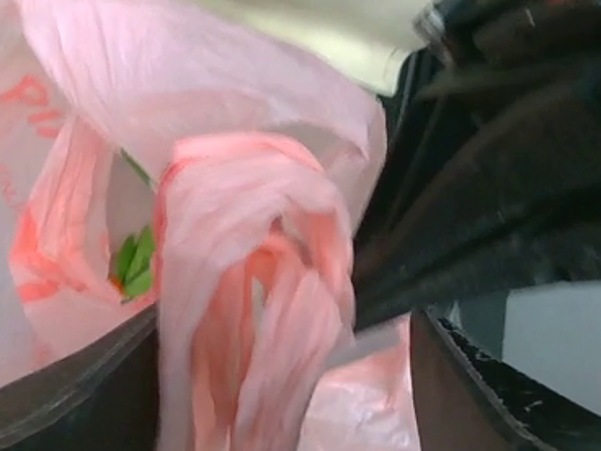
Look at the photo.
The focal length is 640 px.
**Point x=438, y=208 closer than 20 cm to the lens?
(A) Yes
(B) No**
A

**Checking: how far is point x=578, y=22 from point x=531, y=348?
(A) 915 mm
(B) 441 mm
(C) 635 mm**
B

